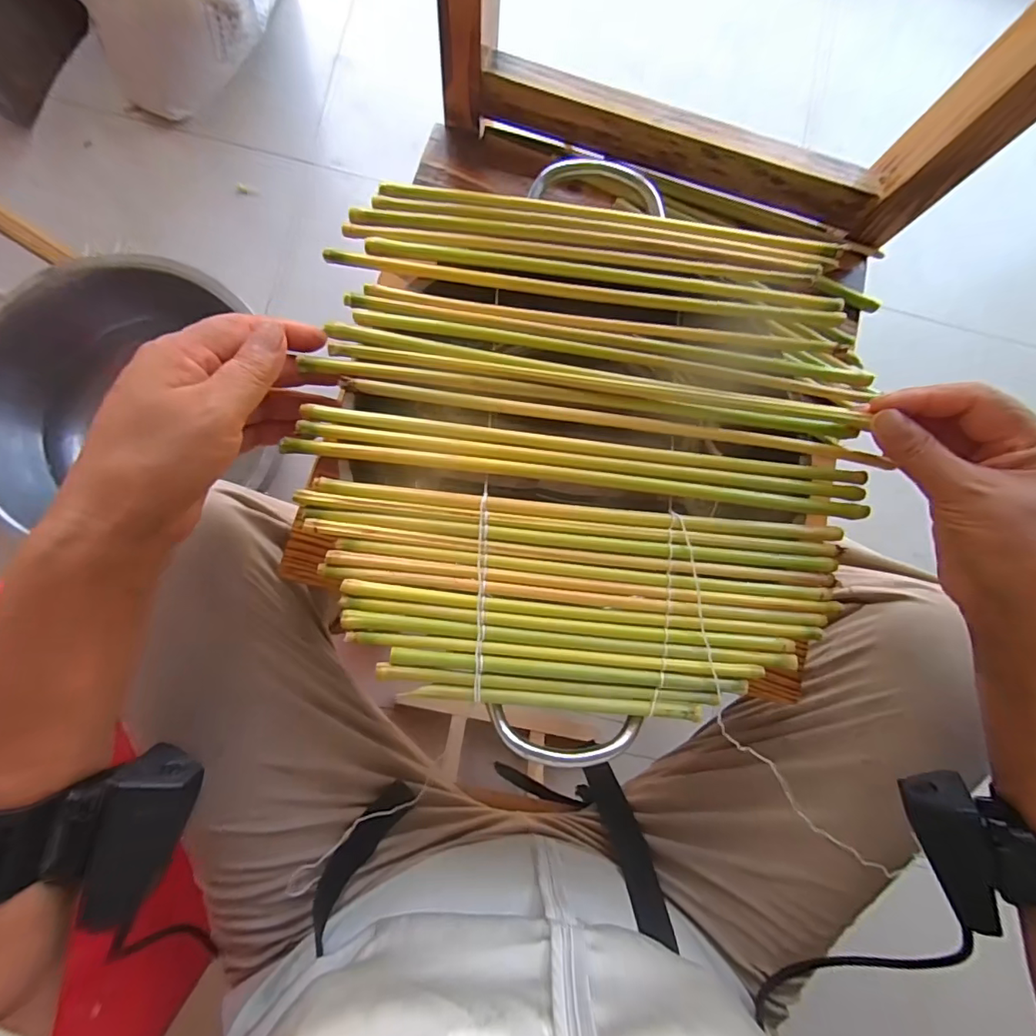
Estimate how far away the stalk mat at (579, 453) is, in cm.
29.9
